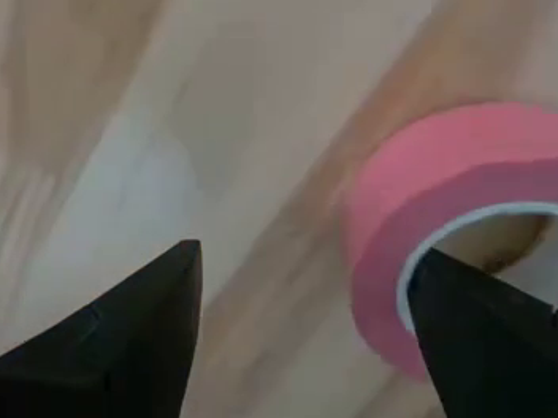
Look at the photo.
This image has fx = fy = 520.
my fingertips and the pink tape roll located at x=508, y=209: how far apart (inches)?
1.6
